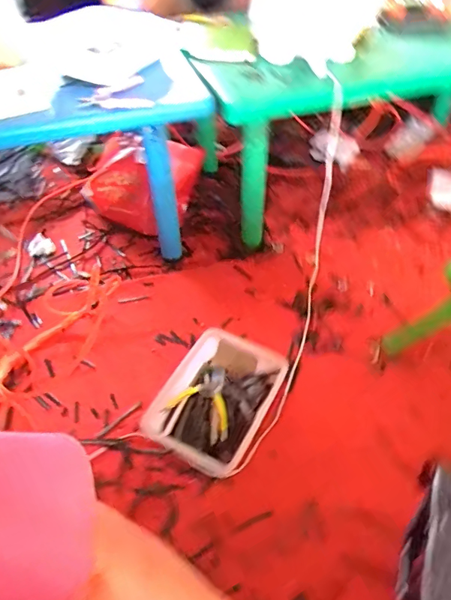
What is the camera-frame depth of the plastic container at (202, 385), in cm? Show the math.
Edge pixels: (255, 343), (182, 460)
True size across the line of sight ~ 29.4 cm
Size in pixels = sqrt((255 - 182)**2 + (460 - 343)**2) = 138 px
Focal length ~ 460 px
Depth = focal length * true size / size in pixels = 460 * 29.4 / 138 = 98.0 cm
